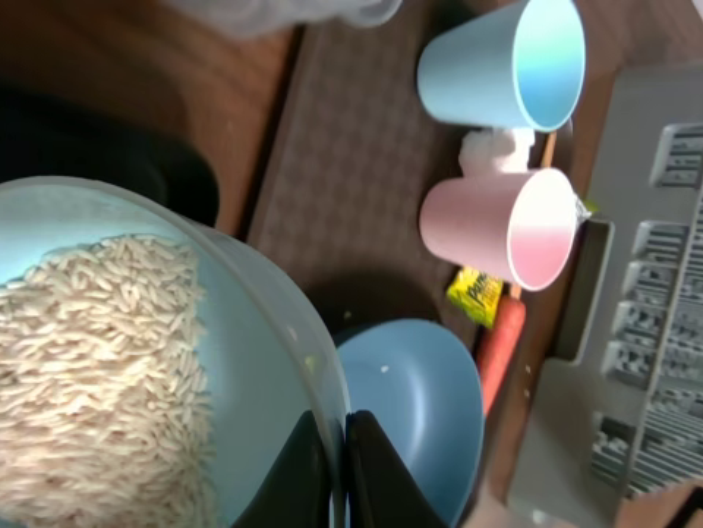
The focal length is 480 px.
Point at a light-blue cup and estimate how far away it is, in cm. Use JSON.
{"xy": [501, 68], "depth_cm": 25.8}
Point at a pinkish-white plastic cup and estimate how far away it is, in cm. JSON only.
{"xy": [495, 220], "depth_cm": 28.1}
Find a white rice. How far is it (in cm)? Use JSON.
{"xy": [65, 439], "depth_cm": 11.7}
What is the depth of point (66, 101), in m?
0.206
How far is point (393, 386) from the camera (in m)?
0.354
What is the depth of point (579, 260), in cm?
50.1
